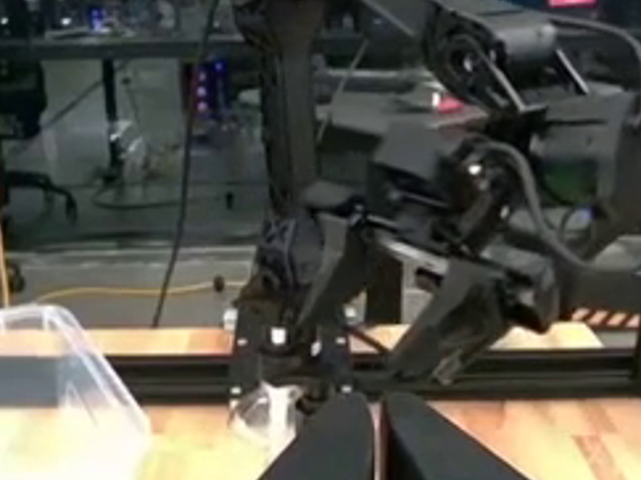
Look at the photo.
Between the spot at pixel (199,259) and the spot at pixel (294,143), which is further from where the shot was taken?
Answer: the spot at pixel (199,259)
Between the spot at pixel (280,444) and the spot at pixel (9,43), which is further from where the shot was taken?
Answer: the spot at pixel (9,43)
Between the spot at pixel (520,196) and the spot at pixel (154,14), which is further from where the shot was taken?
Answer: the spot at pixel (154,14)
